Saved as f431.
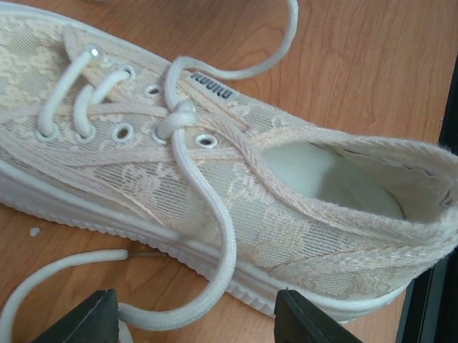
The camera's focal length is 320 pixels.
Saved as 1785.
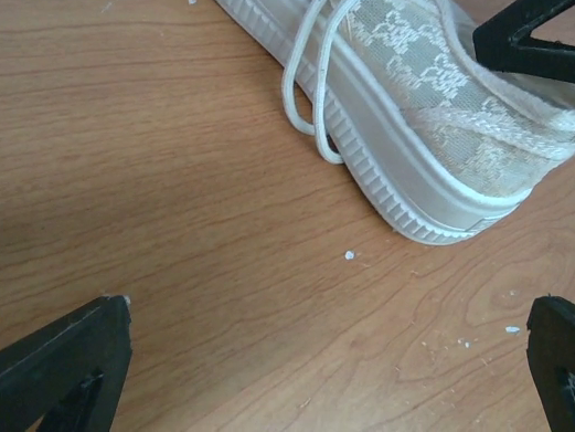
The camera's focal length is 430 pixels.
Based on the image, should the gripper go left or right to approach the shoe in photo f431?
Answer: left
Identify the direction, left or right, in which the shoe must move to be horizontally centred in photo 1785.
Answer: left
